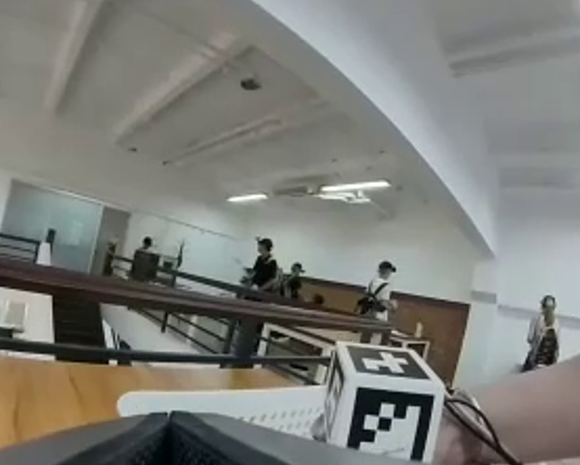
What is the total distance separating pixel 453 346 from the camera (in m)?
5.09

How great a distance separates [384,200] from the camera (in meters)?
6.33

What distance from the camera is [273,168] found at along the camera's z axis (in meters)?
6.39

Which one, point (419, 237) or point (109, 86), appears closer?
point (109, 86)

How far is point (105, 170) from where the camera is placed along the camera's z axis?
5.69m

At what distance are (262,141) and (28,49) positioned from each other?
398.1cm

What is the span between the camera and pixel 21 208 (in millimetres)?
4714

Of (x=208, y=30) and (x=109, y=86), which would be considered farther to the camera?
(x=109, y=86)

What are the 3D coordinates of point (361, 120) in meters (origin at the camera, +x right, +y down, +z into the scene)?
(0.458, -0.682, 2.020)

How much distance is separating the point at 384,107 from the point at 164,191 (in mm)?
5207

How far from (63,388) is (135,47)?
14.264ft

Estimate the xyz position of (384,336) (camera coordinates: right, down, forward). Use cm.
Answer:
(66.6, 68.5, 219.8)

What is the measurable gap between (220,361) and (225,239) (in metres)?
5.52

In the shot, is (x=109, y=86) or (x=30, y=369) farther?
(x=109, y=86)

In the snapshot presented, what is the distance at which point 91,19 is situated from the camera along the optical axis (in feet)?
9.20

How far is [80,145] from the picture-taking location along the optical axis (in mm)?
5310

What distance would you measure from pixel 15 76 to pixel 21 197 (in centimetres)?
244.1

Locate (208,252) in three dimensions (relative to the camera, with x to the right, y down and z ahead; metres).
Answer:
(-1.637, 0.400, 6.336)

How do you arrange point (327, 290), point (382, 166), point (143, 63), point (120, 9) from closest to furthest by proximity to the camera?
point (120, 9) → point (143, 63) → point (382, 166) → point (327, 290)

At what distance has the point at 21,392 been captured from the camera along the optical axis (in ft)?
1.33

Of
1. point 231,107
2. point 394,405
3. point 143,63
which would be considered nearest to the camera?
point 394,405

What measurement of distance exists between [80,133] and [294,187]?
175.91 inches

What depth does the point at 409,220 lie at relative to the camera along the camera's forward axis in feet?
20.20
